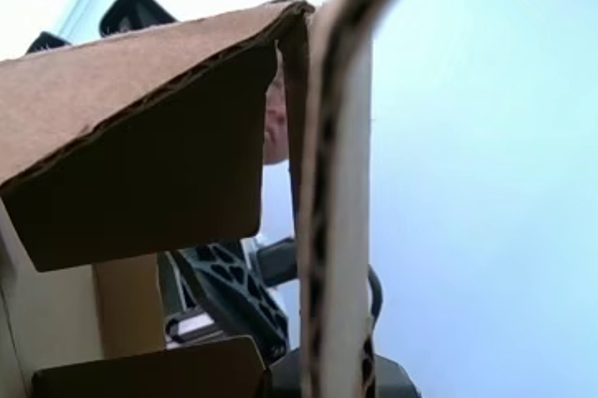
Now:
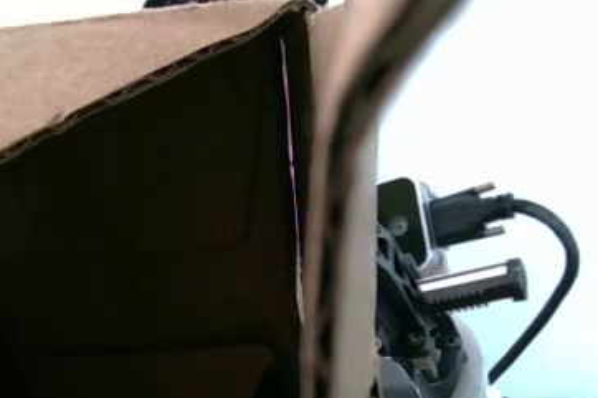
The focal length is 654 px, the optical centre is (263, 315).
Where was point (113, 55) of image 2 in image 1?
moved
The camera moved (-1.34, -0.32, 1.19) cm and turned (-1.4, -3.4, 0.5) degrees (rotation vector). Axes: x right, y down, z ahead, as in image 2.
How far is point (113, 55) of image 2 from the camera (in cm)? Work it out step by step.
Match in image 1: it moved, so can't triangulate
Estimated depth ≈ 5.5 cm
